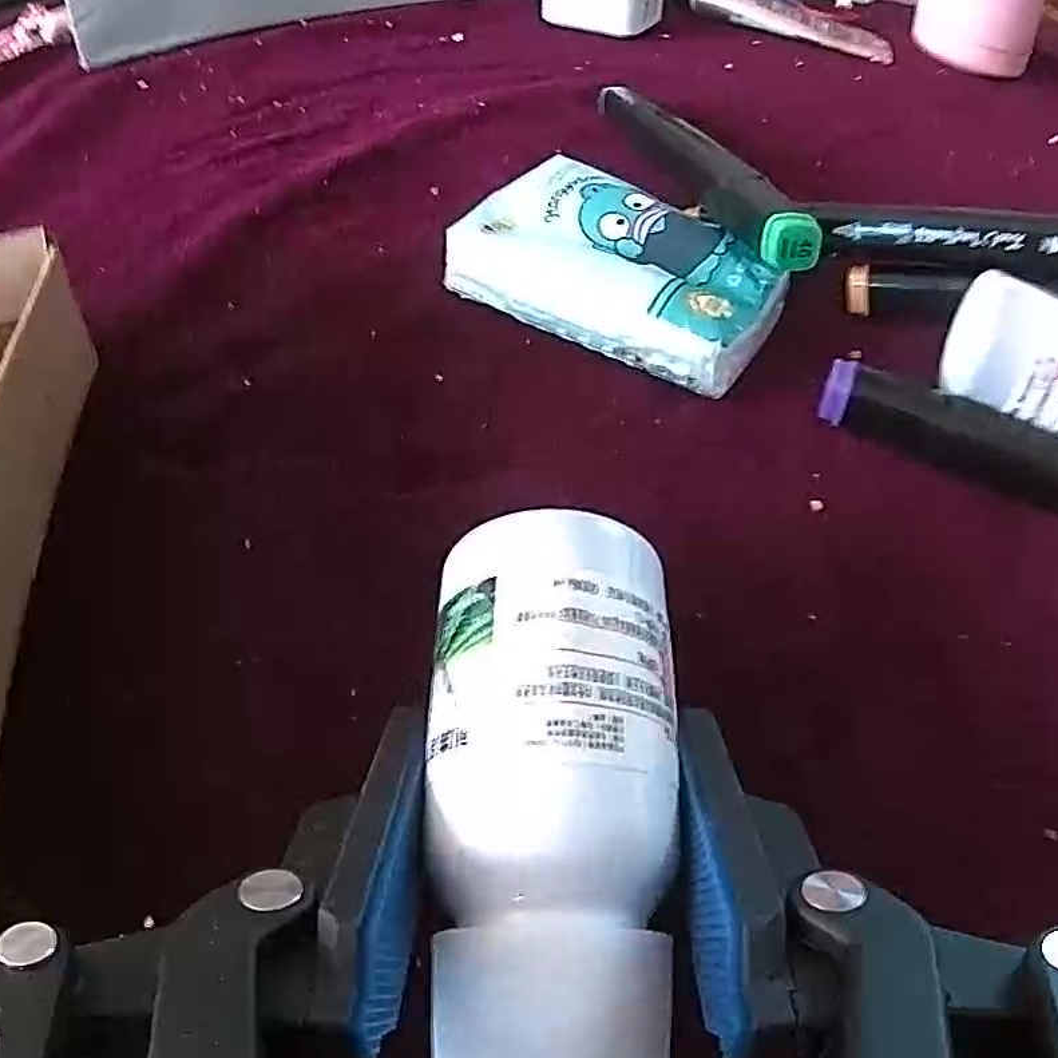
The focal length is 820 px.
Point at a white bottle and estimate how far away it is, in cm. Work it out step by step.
Position in the image: (551, 697)
Opposite edges: (424, 808), (680, 808)
Apparent size = 680 - 424 = 256 px
Actual size ~ 3.1 cm
Distance from the camera = focal length * actual size / apparent size = 820 * 3.1 / 256 = 9.9 cm
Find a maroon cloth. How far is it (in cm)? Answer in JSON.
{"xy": [274, 296], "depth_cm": 20.0}
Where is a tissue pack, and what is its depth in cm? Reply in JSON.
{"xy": [609, 276], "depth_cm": 17.5}
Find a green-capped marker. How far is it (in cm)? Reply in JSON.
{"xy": [702, 182], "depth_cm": 19.3}
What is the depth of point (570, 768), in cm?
9.1
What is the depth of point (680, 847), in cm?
9.7
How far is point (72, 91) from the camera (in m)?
0.304
